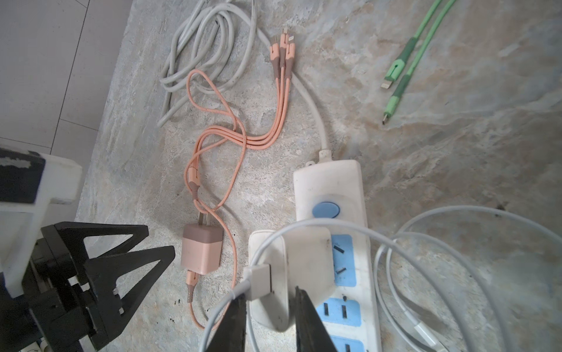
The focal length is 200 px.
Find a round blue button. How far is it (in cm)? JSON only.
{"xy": [326, 209], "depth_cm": 15.0}
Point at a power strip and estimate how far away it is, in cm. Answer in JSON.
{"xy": [328, 184], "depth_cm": 15.3}
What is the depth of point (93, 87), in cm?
43.7
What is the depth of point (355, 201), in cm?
14.3
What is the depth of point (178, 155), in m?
0.284
